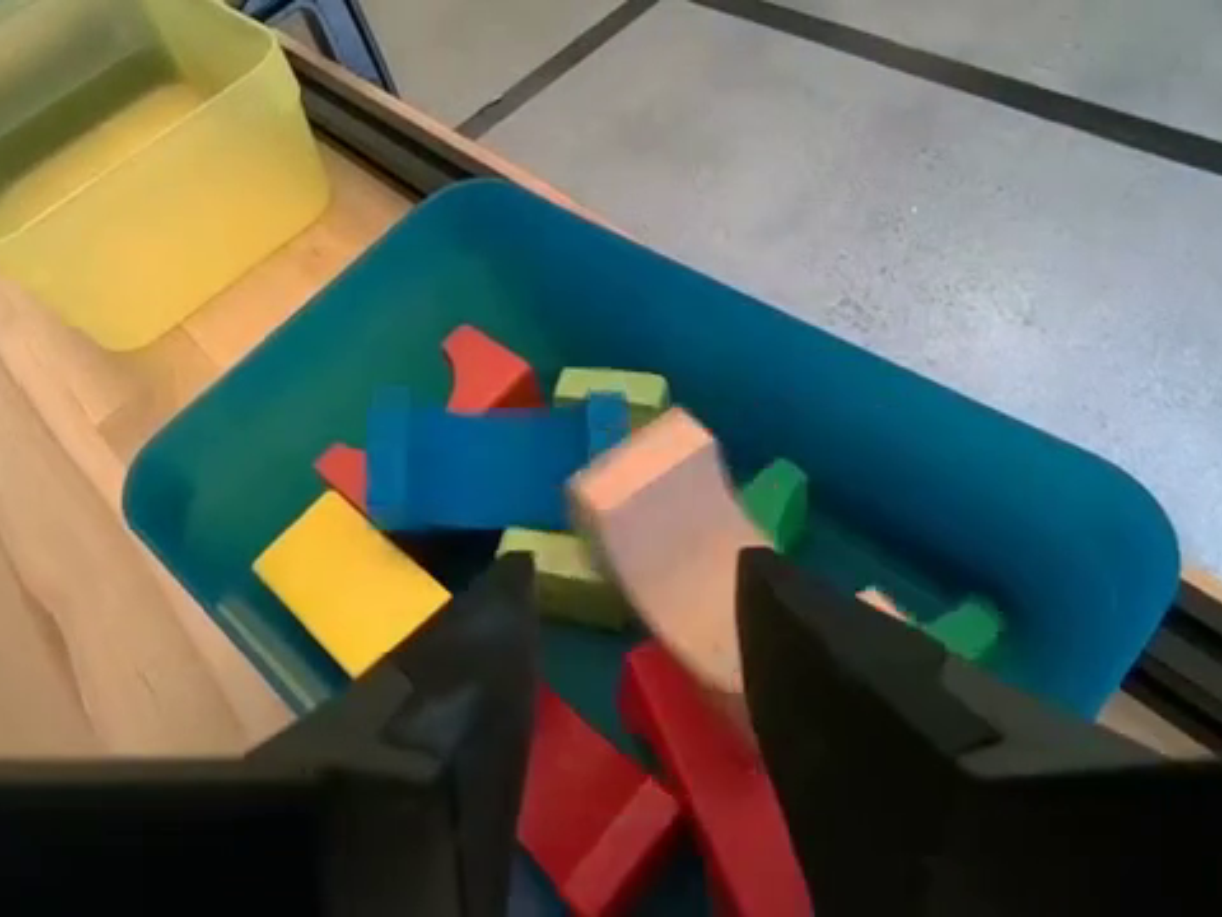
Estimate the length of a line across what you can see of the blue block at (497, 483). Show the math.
Actual span ≈ 3.0 cm
Edge pixels: (497, 411), (497, 528)
Span in pixels = 528 − 411 = 117 px
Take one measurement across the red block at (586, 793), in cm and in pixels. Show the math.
Actual span ≈ 2.7 cm
Edge pixels: (532, 856), (621, 754)
Span in pixels = √((621 − 532)² + (856 − 754)²) = 135 px
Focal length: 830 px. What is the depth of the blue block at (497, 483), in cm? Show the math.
Depth = focal length × actual span / span in pixels = 830 × 3.0 / 117 = 21.3 cm
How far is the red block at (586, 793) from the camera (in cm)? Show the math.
Depth = focal length × actual span / span in pixels = 830 × 2.7 / 135 = 16.6 cm
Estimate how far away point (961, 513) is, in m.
0.17
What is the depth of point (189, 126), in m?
0.28
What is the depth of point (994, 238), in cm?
133.0
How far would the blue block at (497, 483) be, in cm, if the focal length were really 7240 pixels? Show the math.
Depth = focal length × actual span / span in pixels = 7240 × 3.0 / 117 = 185.6 cm
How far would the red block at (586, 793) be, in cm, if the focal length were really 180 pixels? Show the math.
Depth = focal length × actual span / span in pixels = 180 × 2.7 / 135 = 3.6 cm
